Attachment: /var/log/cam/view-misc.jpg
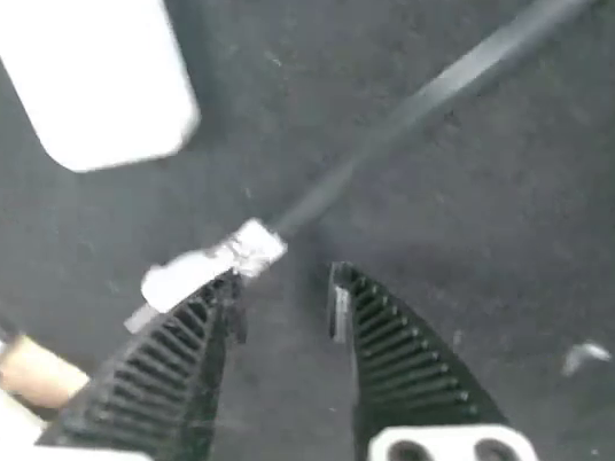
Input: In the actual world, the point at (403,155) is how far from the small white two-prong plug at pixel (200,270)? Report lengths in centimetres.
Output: 6.5 cm.
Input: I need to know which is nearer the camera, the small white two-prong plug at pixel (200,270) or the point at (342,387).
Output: The small white two-prong plug at pixel (200,270).
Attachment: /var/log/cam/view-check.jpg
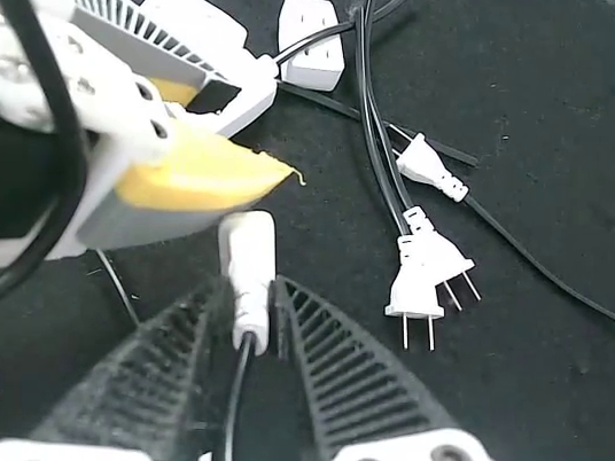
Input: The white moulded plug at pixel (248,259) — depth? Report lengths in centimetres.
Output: 12.6 cm.
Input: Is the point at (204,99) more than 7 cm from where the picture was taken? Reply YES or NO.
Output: YES.
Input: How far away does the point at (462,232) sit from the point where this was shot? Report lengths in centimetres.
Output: 26.7 cm.
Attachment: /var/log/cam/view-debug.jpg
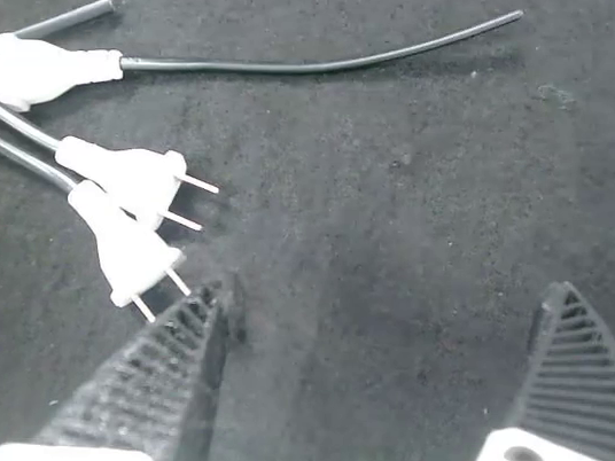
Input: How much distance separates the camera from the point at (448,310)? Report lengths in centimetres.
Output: 15.7 cm.
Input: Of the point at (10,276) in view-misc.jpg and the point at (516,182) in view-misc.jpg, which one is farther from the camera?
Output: The point at (10,276) in view-misc.jpg.
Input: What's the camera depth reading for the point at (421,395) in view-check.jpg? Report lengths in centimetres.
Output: 8.9 cm.
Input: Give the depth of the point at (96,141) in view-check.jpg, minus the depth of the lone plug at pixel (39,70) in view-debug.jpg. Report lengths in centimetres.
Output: -7.3 cm.
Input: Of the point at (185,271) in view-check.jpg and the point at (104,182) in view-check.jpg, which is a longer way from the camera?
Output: The point at (185,271) in view-check.jpg.
